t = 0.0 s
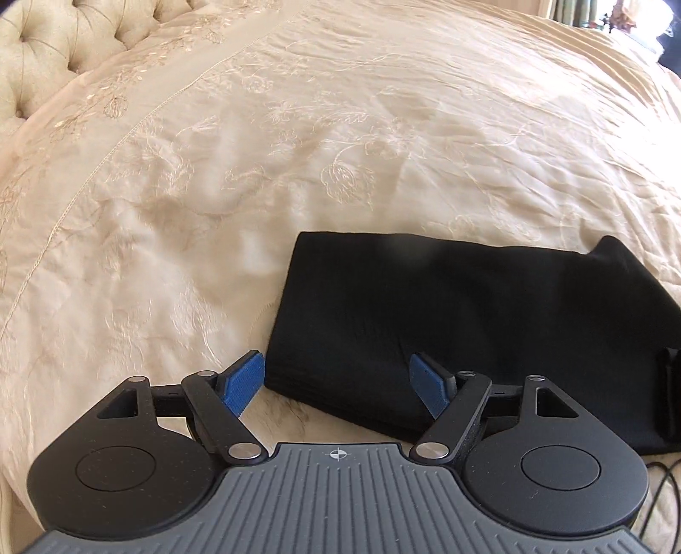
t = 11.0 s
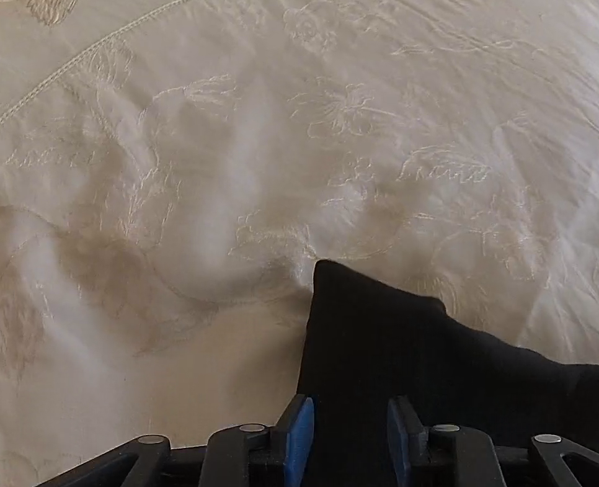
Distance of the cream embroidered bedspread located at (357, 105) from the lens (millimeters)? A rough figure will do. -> around 354mm
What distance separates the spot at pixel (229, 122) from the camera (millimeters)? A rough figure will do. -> around 319mm
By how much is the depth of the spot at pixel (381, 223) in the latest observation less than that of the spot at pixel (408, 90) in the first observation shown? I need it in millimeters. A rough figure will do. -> 130mm
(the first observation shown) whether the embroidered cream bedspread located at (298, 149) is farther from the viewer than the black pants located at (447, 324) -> yes
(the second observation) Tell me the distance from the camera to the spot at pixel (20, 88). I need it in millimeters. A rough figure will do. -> around 273mm
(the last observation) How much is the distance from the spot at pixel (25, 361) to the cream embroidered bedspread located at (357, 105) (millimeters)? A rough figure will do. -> around 295mm
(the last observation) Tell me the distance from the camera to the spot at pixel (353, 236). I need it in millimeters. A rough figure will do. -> around 287mm
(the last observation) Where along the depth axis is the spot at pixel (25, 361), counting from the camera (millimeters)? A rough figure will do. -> around 222mm
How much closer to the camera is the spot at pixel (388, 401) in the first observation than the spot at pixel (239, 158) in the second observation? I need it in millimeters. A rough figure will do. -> 92mm
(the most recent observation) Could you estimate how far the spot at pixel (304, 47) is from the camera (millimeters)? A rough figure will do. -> around 384mm
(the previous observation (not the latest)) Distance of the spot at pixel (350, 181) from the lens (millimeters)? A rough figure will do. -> around 328mm
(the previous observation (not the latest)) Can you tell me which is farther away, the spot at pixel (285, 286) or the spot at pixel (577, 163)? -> the spot at pixel (577, 163)
